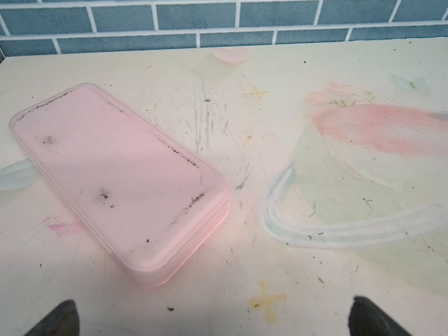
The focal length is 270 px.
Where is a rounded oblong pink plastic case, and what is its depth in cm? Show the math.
Pixel: (118, 175)
Endpoints: (74, 212), (165, 133)
Size in the image = √((165 - 74)² + (212 - 133)²) = 121 px
True size ≈ 8.9 cm
Distance = focal length · true size / size in the image = 270 · 8.9 / 121 = 19.9 cm
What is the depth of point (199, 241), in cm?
19.9
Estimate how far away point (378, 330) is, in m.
0.075
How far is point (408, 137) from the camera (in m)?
0.278
